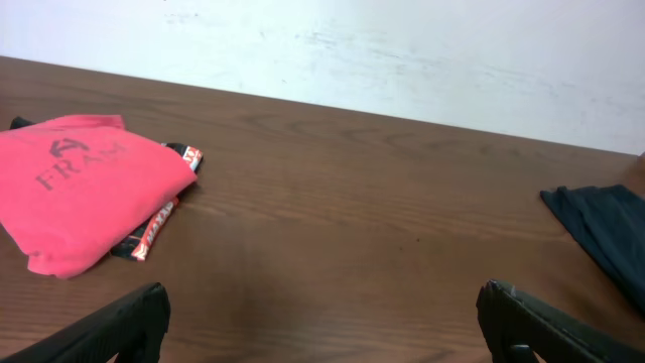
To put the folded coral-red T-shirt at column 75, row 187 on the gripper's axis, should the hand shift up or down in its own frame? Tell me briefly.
The gripper should go down.

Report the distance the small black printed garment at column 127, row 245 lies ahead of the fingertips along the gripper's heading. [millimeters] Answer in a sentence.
To be level with the small black printed garment at column 127, row 245, the gripper must still advance 237 millimeters.

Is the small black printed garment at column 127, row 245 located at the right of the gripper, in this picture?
No.

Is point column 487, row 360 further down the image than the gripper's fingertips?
Yes.

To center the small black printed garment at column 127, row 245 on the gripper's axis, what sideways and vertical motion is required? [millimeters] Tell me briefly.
It's 231 millimeters to the left and 162 millimeters down.

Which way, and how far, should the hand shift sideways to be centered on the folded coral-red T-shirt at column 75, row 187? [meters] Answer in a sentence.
For the fingers to line up with the folded coral-red T-shirt at column 75, row 187, the hand should shift 0.270 meters to the left.

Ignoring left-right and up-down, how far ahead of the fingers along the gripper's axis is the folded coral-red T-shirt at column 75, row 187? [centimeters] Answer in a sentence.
Along the tool axis, the folded coral-red T-shirt at column 75, row 187 sits beyond the tool tip by 24.0 centimeters.

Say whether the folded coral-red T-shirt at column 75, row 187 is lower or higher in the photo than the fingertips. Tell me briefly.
The folded coral-red T-shirt at column 75, row 187 is higher in the photo.

